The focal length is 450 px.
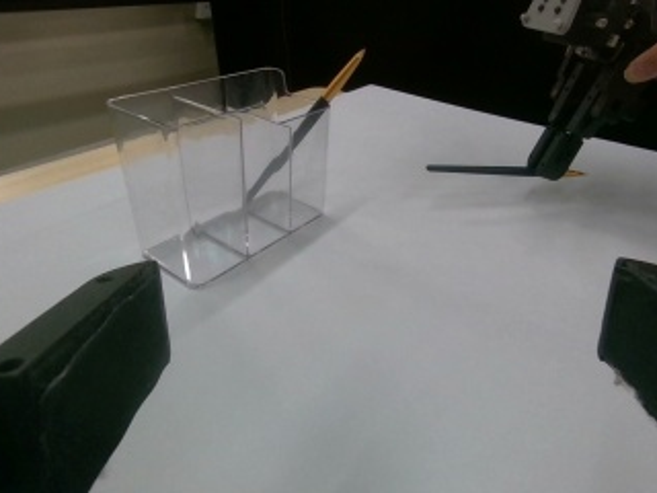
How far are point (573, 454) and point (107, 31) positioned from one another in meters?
1.649

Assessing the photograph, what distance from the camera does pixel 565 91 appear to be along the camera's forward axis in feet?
1.181

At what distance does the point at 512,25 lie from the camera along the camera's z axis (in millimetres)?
979

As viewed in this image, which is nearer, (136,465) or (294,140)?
(136,465)

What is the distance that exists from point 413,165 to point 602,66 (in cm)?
17.3

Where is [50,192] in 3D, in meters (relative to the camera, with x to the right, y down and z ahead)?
(-0.223, -0.044, 0.360)

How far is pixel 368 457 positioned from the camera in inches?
7.28

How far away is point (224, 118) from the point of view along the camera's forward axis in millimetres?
233

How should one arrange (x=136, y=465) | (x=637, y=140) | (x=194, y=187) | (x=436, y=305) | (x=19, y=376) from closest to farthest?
1. (x=19, y=376)
2. (x=136, y=465)
3. (x=194, y=187)
4. (x=436, y=305)
5. (x=637, y=140)

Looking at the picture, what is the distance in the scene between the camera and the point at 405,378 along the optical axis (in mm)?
220

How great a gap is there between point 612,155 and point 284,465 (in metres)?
0.494

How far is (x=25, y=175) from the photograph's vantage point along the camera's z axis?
0.419 m

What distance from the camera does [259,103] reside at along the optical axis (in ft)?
1.036

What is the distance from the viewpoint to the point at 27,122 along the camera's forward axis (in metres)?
1.326

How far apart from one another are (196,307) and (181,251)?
33mm

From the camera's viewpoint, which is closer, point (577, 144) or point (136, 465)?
point (136, 465)

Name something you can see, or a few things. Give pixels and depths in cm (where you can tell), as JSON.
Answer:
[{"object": "orange-tipped pencil", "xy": [313, 122], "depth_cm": 29.4}, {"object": "dark pencil", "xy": [485, 171], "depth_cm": 40.8}, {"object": "clear plastic divided holder", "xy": [212, 175]}]

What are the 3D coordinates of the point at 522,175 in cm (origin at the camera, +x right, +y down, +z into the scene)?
(17.1, -6.3, 38.8)
